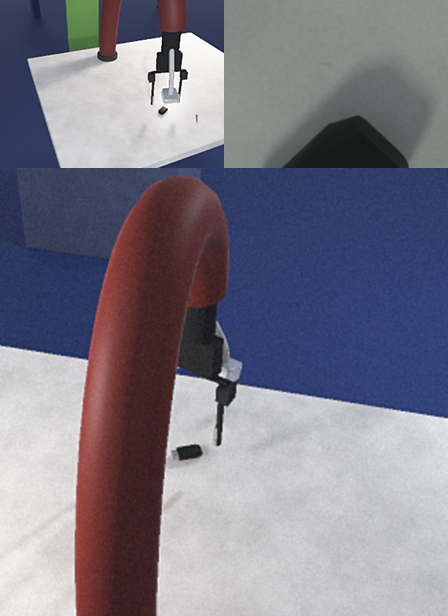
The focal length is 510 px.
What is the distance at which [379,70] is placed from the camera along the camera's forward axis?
0.107 metres

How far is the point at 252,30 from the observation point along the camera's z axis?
10.7cm

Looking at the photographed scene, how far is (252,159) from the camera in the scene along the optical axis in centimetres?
11.7

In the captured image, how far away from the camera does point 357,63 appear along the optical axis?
4.21 inches

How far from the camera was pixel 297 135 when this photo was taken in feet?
0.373

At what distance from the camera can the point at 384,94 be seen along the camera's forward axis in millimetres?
108

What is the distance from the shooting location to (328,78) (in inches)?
4.28
